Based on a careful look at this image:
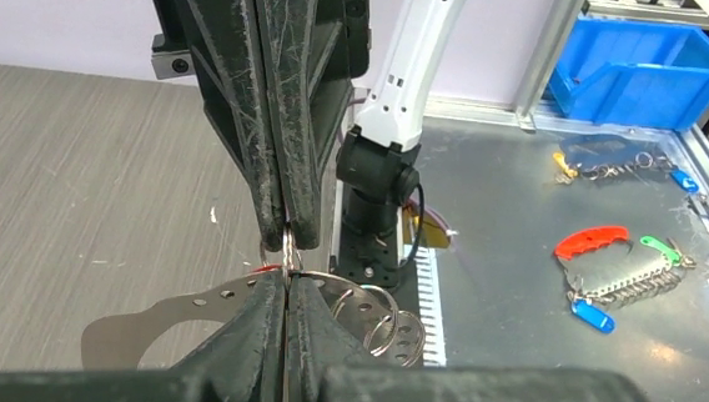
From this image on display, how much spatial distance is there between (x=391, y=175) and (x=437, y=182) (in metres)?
0.213

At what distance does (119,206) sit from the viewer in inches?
25.96

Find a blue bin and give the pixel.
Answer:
(637, 76)

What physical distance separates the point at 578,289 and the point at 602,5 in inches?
31.62

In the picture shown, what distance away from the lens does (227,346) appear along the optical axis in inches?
3.47

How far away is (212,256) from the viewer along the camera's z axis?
0.626 meters

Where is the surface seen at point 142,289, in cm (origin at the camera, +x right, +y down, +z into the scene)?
(-23.7, 9.9, 57.8)

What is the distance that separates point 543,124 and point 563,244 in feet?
0.894

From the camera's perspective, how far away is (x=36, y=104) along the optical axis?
784 mm

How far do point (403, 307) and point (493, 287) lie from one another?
4.58 inches

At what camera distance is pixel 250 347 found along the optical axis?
0.087 m

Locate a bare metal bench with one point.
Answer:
(511, 351)

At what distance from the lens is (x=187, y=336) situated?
54.6cm

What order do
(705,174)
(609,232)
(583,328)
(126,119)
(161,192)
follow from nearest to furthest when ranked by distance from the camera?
1. (583,328)
2. (161,192)
3. (609,232)
4. (126,119)
5. (705,174)

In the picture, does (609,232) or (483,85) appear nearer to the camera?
(609,232)

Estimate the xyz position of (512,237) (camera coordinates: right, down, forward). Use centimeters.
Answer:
(20.0, 4.8, 71.8)

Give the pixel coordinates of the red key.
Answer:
(267,269)

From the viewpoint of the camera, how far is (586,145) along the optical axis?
2.912ft

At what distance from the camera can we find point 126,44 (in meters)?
0.849

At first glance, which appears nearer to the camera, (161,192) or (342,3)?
(342,3)
